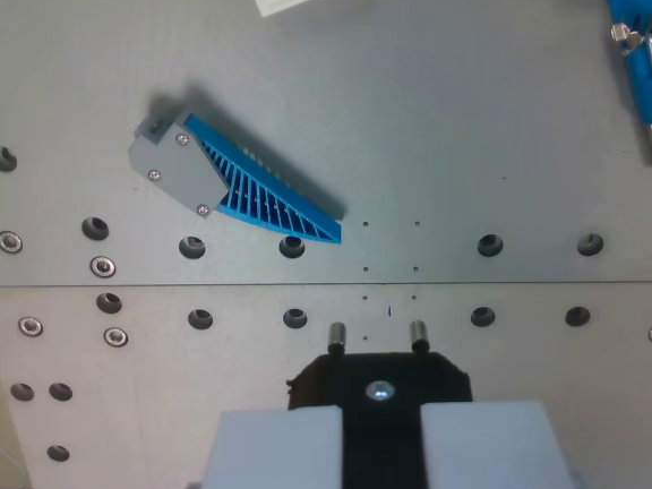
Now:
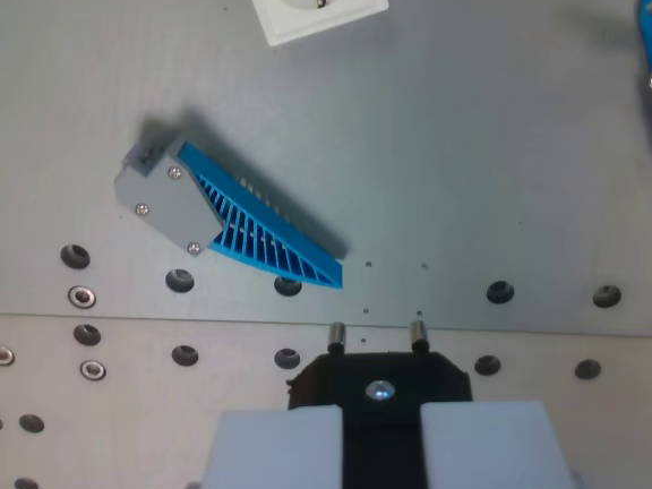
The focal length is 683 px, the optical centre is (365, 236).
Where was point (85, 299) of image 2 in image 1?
[106, 269]
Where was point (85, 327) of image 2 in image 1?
[107, 296]
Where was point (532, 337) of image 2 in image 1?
[523, 288]
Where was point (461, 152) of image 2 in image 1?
[445, 112]
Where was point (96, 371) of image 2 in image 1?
[119, 338]
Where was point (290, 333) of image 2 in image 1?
[296, 293]
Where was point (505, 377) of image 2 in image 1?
[499, 328]
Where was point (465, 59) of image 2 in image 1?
[443, 24]
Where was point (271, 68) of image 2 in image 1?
[265, 42]
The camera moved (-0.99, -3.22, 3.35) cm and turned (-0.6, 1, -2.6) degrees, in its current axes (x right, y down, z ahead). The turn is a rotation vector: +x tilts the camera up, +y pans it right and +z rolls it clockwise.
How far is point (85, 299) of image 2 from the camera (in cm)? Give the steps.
Match in image 1: (106, 269)
Lens distortion: small
With the camera's turn undone = (106, 269) rotated by (0.6, -1, 2.6) degrees = (91, 250)
Shift in y = 250 - 299 = -49 px
Pixels from centre = 250 - 236 = 14 px
Depth = (focal length · move down - pixels from centre · move ahead) / shift = (683 · (-3.22) - 14 · 3.35) / (-49) = (-2199.26 - 46.9) / (-49) = -2246.16 / (-49) = 45.8 cm
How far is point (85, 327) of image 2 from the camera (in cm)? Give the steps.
Match in image 1: (107, 296)
Lens distortion: small
With the camera's turn undone = (107, 296) rotated by (0.6, -1, 2.6) degrees = (91, 277)
Shift in y = 277 - 327 = -50 px
Pixels from centre = 277 - 236 = 41 px
Depth = (focal length · move down - pixels from centre · move ahead) / shift = (683 · (-3.22) - 41 · 3.35) / (-50) = (-2199.26 - 137.35) / (-50) = -2336.61 / (-50) = 46.7 cm
